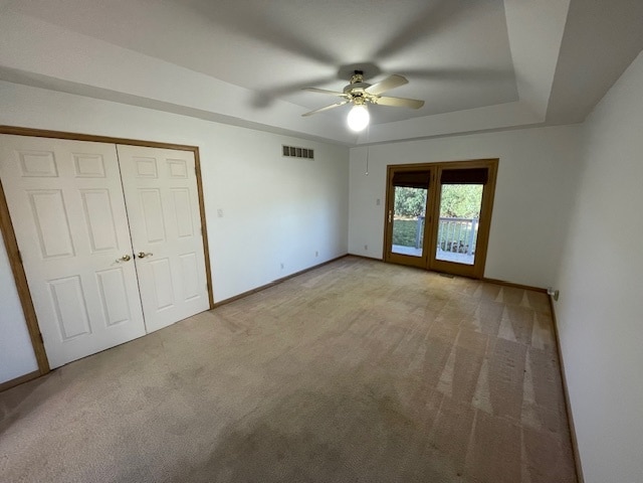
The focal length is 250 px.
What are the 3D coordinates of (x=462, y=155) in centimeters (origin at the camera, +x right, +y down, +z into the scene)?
(243, -148, 436)

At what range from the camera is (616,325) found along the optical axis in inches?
53.7

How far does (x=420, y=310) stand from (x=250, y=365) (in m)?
2.29

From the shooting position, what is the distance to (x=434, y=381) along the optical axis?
7.27 ft

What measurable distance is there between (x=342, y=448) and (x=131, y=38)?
3.36 m

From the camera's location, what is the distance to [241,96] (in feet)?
9.82

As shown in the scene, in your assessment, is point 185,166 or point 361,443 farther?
point 185,166

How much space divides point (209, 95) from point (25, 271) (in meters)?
2.33

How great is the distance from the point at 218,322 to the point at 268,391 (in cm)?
141

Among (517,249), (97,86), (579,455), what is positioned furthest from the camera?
(517,249)

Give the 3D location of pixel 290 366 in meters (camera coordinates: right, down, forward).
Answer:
(-0.29, 1.19, 2.42)

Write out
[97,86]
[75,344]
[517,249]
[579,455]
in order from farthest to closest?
[517,249]
[75,344]
[97,86]
[579,455]

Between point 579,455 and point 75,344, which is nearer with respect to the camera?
point 579,455

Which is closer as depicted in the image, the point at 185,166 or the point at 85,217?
the point at 85,217

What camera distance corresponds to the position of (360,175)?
5.66 m

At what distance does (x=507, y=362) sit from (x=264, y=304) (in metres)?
2.91

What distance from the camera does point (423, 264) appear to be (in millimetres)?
5113

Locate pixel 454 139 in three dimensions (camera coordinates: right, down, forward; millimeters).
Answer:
(2300, -1762, 4383)

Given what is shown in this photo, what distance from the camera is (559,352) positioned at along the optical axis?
2561 millimetres

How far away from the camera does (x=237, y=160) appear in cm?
357

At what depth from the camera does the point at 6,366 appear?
216cm

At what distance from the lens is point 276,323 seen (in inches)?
125

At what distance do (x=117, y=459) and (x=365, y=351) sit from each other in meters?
2.04
